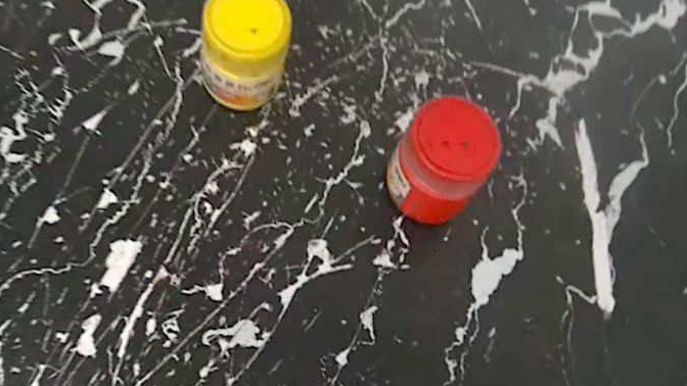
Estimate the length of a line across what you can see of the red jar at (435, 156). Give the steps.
Actual span ≈ 3.2 cm
Endpoints: (402, 137), (482, 185)
Span in pixels = sqrt((482 - 402)^2 + (185 - 137)^2) = 93 px
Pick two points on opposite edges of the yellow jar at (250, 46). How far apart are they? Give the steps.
Actual span ≈ 3.2 cm
Endpoints: (201, 42), (287, 49)
Span in pixels = sqrt((287 - 201)^2 + (49 - 42)^2) = 86 px
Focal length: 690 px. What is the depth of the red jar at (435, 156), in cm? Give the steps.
Depth = focal length * actual span / span in pixels = 690 * 3.2 / 93 = 23.7 cm
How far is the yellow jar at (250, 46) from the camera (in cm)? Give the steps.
Depth = focal length * actual span / span in pixels = 690 * 3.2 / 86 = 25.7 cm
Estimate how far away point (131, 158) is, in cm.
26.8
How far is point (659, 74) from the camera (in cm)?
31.3
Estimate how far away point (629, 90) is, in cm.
30.7
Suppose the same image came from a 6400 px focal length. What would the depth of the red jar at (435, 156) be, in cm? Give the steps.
Depth = focal length * actual span / span in pixels = 6400 * 3.2 / 93 = 220.2 cm
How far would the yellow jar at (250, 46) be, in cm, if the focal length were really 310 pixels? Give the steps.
Depth = focal length * actual span / span in pixels = 310 * 3.2 / 86 = 11.5 cm
